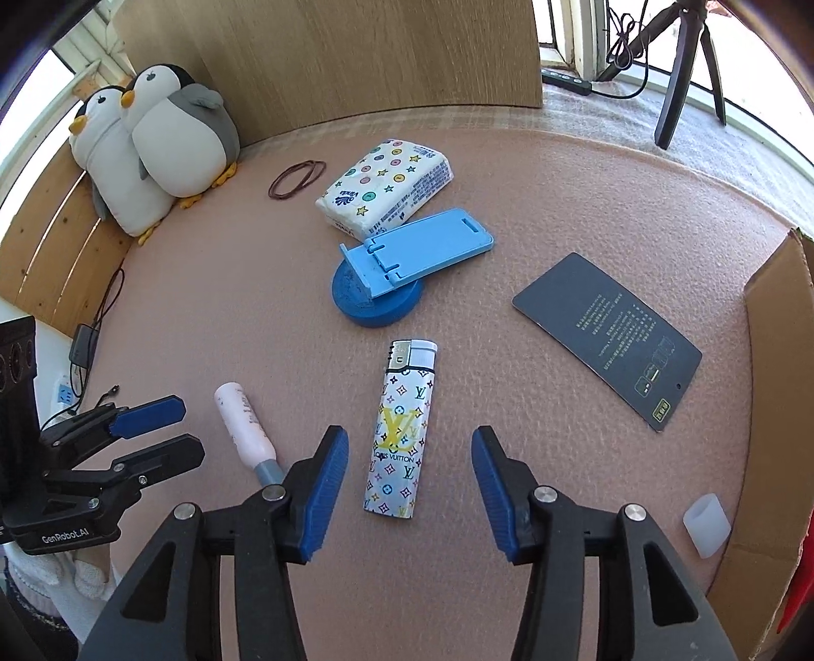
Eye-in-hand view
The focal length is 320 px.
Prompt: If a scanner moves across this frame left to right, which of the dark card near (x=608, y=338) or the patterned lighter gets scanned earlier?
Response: The patterned lighter

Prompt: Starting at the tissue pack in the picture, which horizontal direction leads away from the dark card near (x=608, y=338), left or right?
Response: Left

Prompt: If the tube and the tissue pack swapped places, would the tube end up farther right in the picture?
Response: Yes

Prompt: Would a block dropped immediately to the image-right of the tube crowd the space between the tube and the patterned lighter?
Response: Yes

